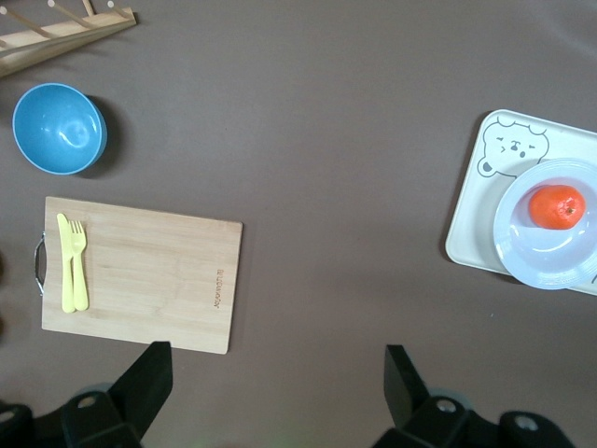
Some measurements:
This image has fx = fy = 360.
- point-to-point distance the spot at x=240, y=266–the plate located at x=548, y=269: 537mm.
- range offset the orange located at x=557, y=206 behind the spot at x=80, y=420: 466mm.
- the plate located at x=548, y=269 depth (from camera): 622mm.
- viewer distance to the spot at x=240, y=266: 631mm.
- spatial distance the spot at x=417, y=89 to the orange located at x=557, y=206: 289mm.
